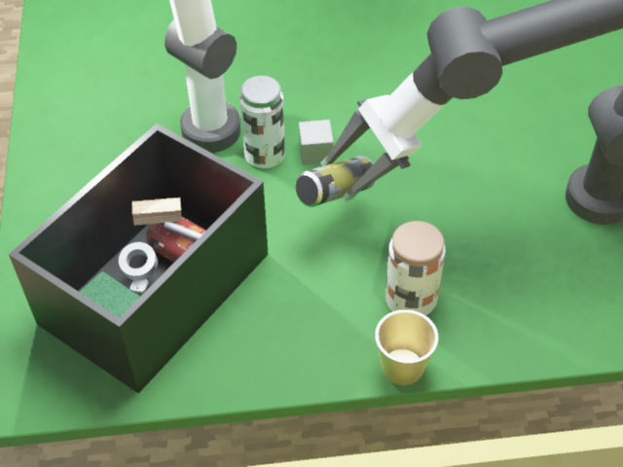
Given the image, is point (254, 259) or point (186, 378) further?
point (254, 259)

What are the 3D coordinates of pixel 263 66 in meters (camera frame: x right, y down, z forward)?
(-0.088, -0.304, 1.797)

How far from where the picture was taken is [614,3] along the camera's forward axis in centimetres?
123.3

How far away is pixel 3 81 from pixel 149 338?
5.813 ft

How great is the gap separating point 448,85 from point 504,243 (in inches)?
14.47

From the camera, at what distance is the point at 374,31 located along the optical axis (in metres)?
1.86

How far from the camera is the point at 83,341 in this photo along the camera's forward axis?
1371 millimetres

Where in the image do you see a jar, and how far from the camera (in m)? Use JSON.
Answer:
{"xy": [263, 122], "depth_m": 1.549}

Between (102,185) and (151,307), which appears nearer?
(151,307)

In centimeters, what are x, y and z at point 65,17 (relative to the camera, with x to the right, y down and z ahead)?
(-47.1, -41.5, 188.9)

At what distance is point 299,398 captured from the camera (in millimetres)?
1369

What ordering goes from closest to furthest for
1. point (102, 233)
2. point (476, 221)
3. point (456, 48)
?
1. point (456, 48)
2. point (102, 233)
3. point (476, 221)

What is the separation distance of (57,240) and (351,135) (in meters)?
0.44

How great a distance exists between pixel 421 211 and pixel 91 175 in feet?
1.80

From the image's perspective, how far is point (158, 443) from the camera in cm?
213.4

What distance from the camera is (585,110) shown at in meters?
1.72

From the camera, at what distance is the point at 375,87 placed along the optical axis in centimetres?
176.1

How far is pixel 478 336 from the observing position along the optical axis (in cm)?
143.1

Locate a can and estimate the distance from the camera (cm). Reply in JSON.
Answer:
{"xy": [331, 181], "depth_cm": 143.4}
